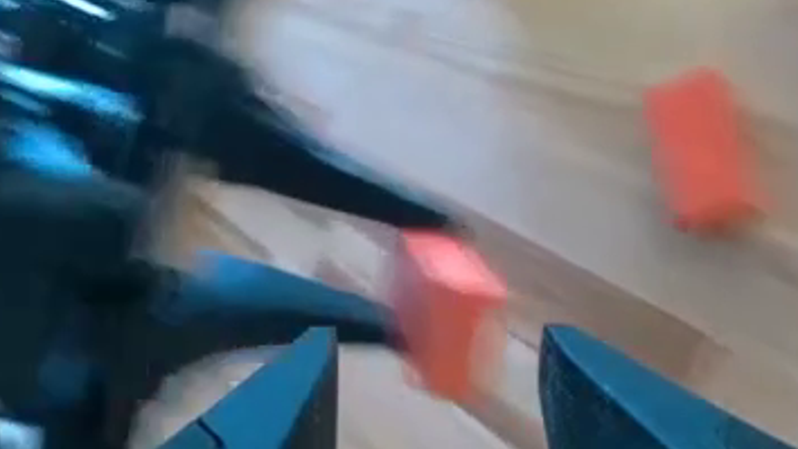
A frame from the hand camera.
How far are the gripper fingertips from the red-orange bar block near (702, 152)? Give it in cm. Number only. 22.4
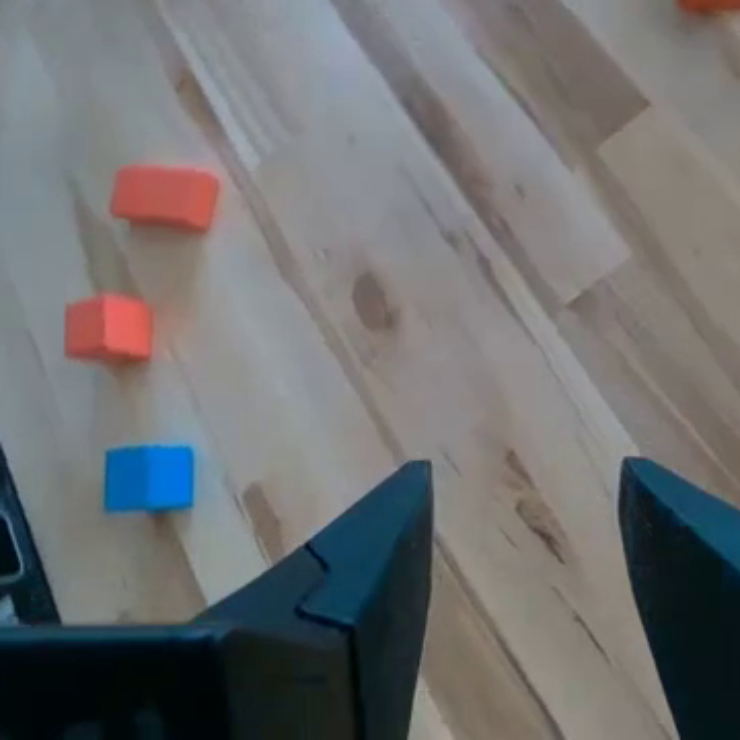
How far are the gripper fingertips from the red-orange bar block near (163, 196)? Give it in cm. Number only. 32.9
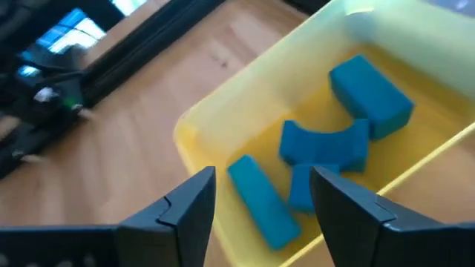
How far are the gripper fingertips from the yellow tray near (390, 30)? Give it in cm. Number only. 16.5
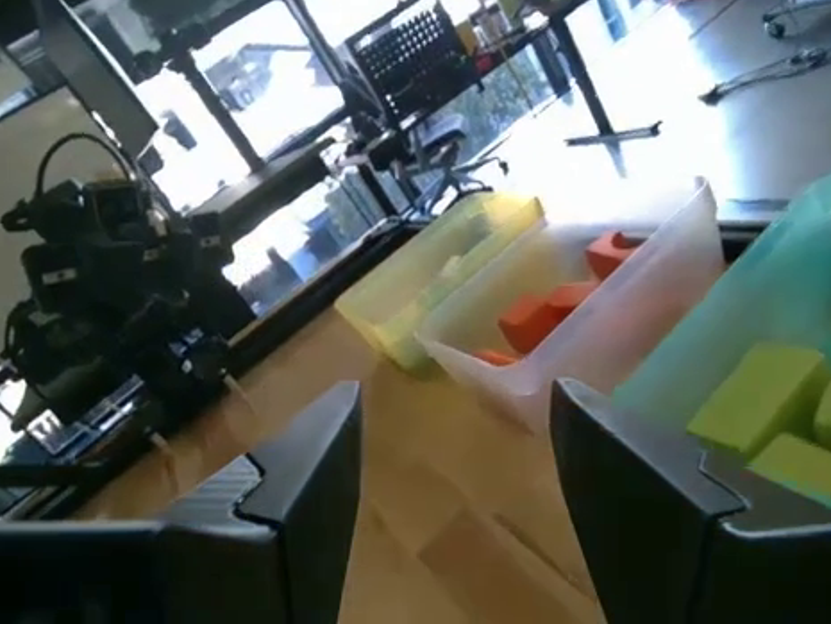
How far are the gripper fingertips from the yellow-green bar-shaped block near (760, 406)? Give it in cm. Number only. 19.8
